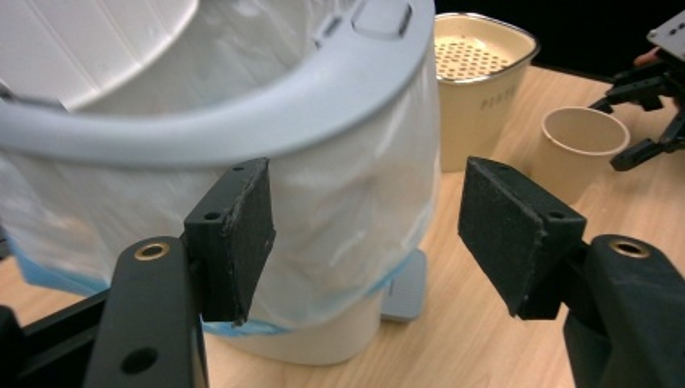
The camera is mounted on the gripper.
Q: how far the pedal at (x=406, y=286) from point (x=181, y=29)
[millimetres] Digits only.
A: 257
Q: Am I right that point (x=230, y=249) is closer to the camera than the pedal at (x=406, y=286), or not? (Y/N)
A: Y
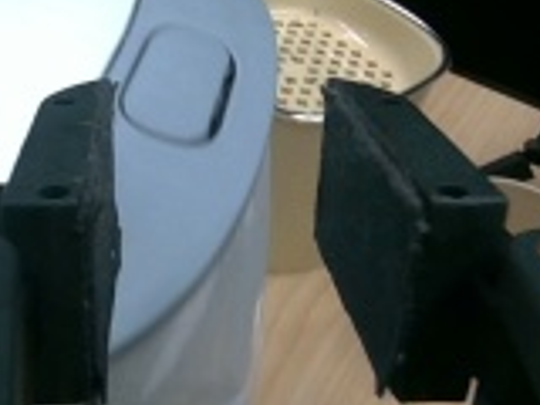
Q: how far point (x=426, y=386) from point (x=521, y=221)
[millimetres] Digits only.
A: 366
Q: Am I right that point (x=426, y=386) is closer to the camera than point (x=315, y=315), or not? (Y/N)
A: Y
